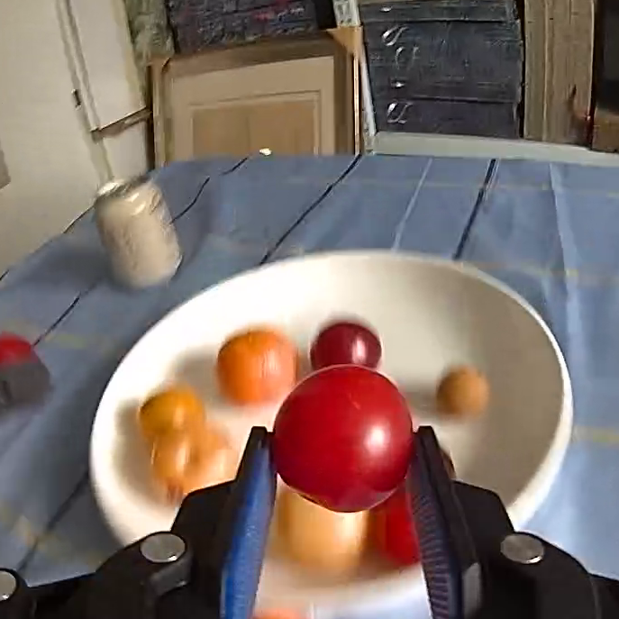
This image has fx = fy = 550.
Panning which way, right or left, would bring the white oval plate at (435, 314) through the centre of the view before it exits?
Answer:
right
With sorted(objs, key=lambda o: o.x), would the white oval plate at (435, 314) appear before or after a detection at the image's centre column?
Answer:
after
